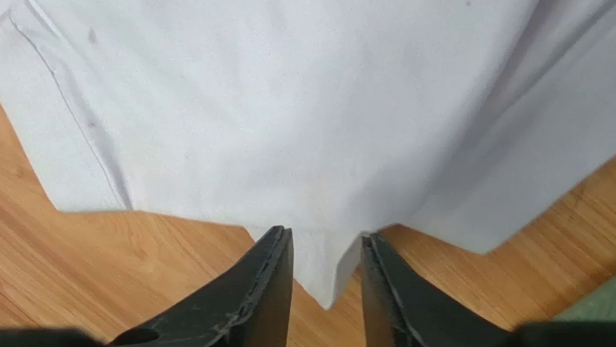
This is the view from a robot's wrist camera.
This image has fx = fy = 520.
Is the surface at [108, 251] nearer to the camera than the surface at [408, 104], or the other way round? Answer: The surface at [408, 104].
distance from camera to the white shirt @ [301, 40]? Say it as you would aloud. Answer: Nineteen centimetres.
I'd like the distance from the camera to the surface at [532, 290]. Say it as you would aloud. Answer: Twenty-two centimetres.
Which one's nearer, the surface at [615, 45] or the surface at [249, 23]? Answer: The surface at [615, 45].
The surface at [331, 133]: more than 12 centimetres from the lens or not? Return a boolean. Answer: True
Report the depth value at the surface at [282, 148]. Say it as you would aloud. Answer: Twenty centimetres.
